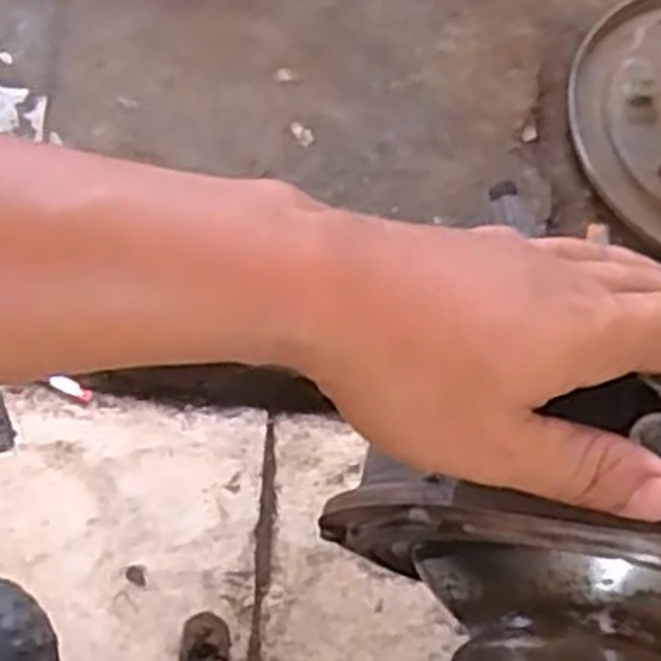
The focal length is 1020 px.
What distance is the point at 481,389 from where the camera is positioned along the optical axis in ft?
0.93

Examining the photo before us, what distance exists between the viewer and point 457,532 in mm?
366

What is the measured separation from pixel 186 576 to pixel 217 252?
0.46 metres

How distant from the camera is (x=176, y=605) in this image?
666 mm

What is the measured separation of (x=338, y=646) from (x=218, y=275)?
18.42 inches

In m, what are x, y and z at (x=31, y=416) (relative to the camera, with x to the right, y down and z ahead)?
(-0.212, 0.061, 0.706)

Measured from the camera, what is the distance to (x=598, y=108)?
2.871 ft

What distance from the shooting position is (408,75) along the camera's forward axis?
0.88m

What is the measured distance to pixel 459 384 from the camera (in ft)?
0.93

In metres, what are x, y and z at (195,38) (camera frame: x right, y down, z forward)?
(-0.112, -0.233, 0.852)

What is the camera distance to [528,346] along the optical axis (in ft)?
0.94

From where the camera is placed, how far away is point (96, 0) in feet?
2.84

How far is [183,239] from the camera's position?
0.27m

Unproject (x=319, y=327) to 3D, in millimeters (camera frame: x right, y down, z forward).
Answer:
(-3, 0, 274)
